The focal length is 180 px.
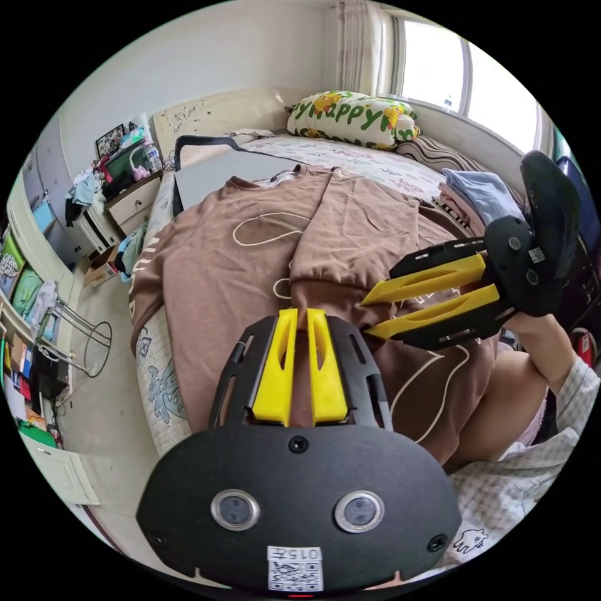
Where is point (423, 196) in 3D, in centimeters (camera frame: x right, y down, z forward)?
(38.4, -34.6, 41.2)

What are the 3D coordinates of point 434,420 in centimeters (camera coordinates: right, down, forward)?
(12.6, 10.9, 11.6)

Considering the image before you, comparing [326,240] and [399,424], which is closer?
[399,424]

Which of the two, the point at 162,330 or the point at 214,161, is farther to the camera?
the point at 214,161

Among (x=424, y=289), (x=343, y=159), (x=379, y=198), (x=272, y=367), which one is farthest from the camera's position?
(x=343, y=159)

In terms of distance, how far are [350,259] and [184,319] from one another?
21.3 cm

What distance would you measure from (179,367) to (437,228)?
19.68 inches

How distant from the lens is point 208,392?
0.448ft

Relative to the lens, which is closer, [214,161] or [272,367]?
[272,367]

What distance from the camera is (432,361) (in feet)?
0.474

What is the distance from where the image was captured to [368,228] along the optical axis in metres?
0.265

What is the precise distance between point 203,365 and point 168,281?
0.135 meters

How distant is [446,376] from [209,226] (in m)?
0.413

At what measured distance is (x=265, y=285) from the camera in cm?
20.5

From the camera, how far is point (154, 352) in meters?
0.175

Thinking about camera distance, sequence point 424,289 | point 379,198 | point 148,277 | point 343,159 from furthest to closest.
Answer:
point 343,159 > point 379,198 > point 148,277 > point 424,289

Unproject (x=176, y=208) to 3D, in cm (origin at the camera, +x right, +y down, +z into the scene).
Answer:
(-37.5, -29.1, 39.2)

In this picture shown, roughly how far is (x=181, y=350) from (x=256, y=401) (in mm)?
142

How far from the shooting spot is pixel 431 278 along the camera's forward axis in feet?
0.386

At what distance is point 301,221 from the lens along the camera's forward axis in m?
0.269

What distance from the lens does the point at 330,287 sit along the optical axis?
188 millimetres

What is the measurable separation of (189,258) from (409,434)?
34.9cm

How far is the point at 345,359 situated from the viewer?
0.082 metres
